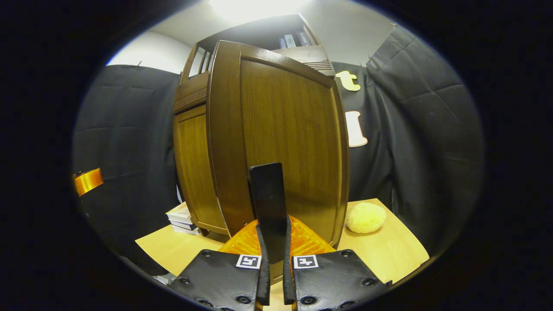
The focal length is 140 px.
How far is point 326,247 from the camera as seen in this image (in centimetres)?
7.6

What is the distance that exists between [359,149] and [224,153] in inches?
44.36

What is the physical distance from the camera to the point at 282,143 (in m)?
0.163

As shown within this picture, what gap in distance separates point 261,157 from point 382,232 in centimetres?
62.1

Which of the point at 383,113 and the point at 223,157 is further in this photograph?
the point at 383,113

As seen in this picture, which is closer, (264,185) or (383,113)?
(264,185)

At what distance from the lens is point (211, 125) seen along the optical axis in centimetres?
10.7

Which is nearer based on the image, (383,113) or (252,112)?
(252,112)

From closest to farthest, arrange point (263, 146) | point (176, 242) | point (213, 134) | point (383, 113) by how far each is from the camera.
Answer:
point (213, 134) < point (263, 146) < point (176, 242) < point (383, 113)

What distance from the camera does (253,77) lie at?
0.440 ft

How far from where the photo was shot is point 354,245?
1.198 feet

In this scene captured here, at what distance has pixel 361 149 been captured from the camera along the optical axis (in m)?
0.977

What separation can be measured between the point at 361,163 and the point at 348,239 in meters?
0.774

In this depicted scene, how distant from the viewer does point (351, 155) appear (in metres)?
1.009

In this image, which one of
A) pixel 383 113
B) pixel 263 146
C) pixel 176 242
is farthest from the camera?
pixel 383 113

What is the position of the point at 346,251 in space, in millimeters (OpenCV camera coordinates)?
(44, 67, 61)

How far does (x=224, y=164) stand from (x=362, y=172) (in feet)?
3.775

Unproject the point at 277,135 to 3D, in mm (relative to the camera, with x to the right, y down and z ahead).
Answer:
(0, -31, 158)

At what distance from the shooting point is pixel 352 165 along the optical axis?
101.0 cm

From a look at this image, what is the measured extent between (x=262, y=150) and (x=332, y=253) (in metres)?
0.124

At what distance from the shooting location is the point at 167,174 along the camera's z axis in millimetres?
776

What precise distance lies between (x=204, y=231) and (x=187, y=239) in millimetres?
105

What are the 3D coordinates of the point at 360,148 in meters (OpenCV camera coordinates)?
(0.675, -0.095, 0.979)
